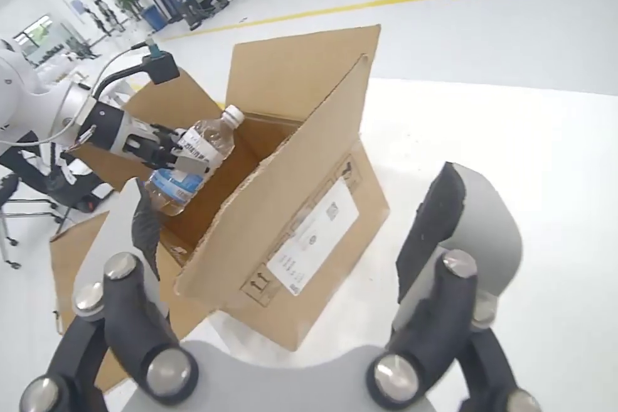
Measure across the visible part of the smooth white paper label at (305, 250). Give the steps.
Actual size ≈ 13.2 cm
Edge pixels: (280, 281), (352, 196)
Size in pixels = sqrt((352 - 280)^2 + (281 - 196)^2) = 111 px
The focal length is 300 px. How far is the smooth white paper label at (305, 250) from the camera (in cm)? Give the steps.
Distance = focal length * actual size / size in pixels = 300 * 13.2 / 111 = 35.7 cm
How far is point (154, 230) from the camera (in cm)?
10.7
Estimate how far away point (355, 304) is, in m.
0.40
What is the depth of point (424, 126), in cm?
53.1
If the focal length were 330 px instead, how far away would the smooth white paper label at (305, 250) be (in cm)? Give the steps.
Distance = focal length * actual size / size in pixels = 330 * 13.2 / 111 = 39.2 cm
